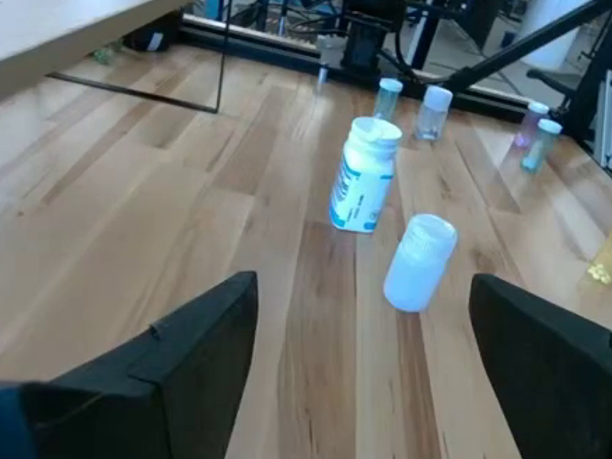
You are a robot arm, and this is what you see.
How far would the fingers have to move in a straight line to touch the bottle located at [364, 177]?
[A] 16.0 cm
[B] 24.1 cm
B
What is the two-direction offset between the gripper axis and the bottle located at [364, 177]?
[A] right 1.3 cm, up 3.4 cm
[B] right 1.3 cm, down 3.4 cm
B
